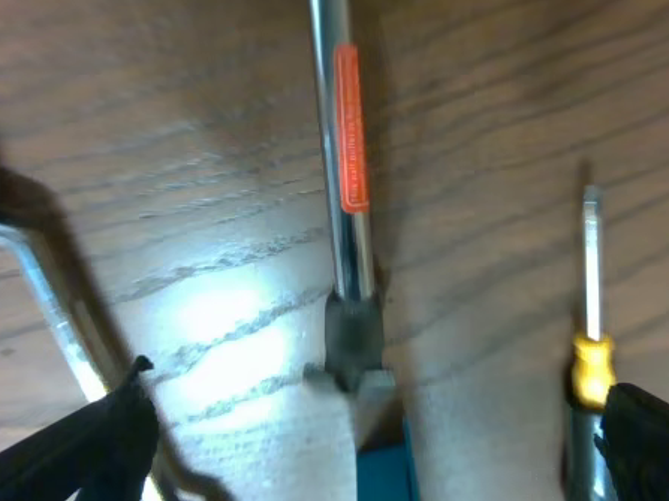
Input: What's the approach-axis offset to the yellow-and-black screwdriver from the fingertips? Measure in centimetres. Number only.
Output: 4.7
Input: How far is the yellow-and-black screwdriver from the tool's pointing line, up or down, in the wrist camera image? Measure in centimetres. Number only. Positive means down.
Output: +7.6
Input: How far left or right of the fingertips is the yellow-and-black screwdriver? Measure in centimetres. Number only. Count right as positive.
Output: +7.8
